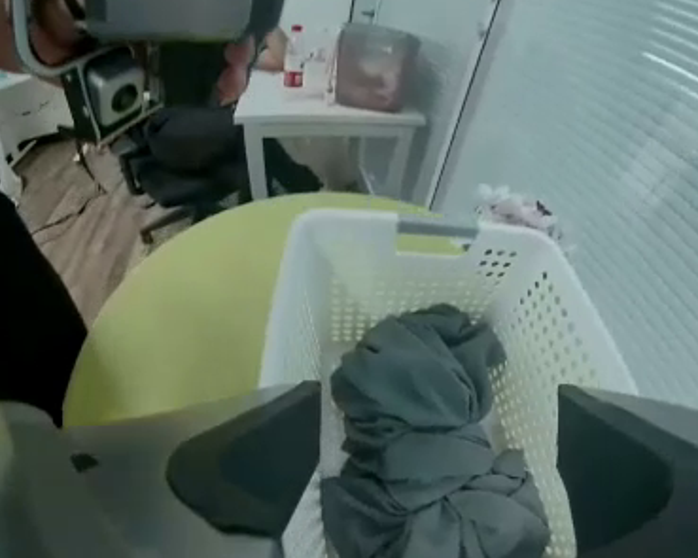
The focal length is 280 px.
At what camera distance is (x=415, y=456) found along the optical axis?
9.00 inches

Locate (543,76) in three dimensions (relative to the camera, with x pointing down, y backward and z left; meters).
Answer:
(-0.400, -0.385, -0.360)

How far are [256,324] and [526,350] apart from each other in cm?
34.0

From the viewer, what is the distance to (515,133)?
50.4 cm

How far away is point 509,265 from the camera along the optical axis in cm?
27.0

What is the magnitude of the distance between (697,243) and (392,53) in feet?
2.98

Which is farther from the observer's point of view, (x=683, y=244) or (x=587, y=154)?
(x=587, y=154)

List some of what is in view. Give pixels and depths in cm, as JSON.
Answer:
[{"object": "white basket", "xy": [566, 326], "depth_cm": 21.4}, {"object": "round yellow-green tabletop", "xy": [186, 318], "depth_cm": 39.6}]

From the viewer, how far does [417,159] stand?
975 millimetres

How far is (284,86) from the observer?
0.89 metres

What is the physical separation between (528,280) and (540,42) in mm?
515

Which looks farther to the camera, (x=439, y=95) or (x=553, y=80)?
(x=439, y=95)

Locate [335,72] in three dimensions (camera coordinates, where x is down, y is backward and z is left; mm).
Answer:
(-634, -777, 75)

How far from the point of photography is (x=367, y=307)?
31.7cm

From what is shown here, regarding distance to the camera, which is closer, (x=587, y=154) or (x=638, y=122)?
(x=638, y=122)

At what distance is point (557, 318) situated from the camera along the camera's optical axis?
228mm

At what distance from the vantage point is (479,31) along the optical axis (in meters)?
0.50

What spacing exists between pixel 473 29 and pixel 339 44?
38.9 cm
